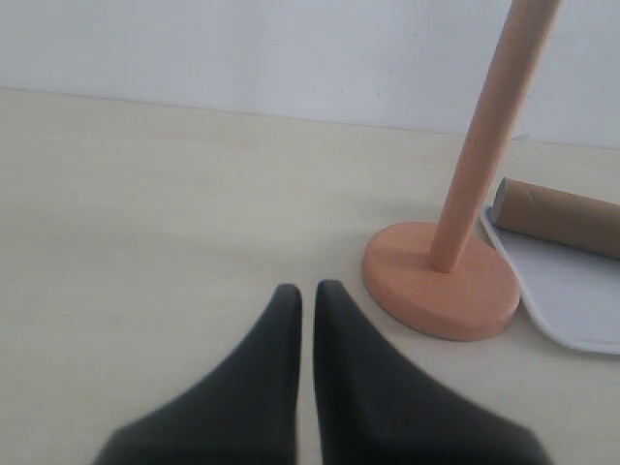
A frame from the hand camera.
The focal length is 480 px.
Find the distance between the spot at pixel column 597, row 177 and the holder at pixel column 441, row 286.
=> Just about 38.7 cm.
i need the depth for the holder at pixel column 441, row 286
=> 37.7 cm or so.
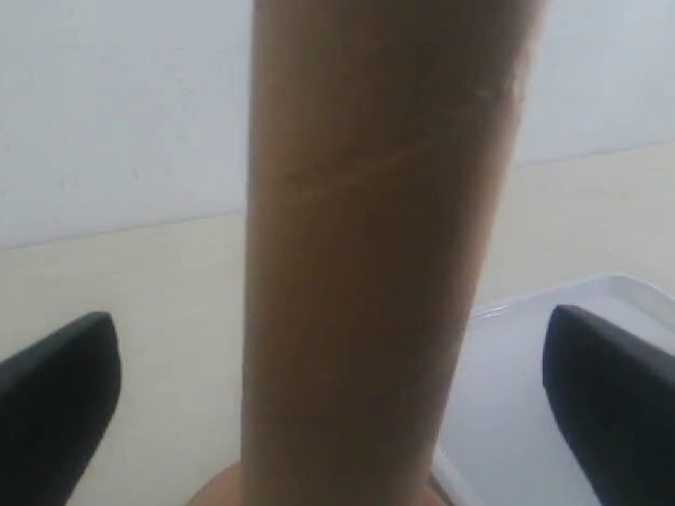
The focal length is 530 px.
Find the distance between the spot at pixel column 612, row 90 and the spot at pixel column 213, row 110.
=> Just about 50.1 cm.
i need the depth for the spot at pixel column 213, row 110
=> 43.7 cm or so.
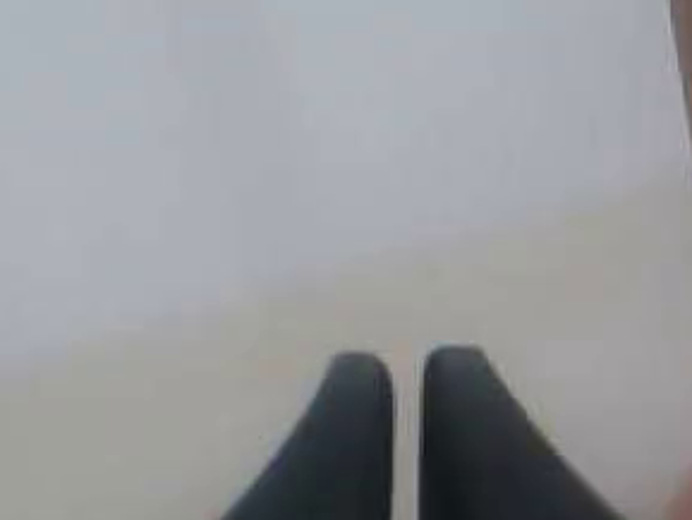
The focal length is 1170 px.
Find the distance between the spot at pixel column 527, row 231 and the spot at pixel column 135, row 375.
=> Just about 23.8 cm.
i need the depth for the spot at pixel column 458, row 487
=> 9.2 cm or so.
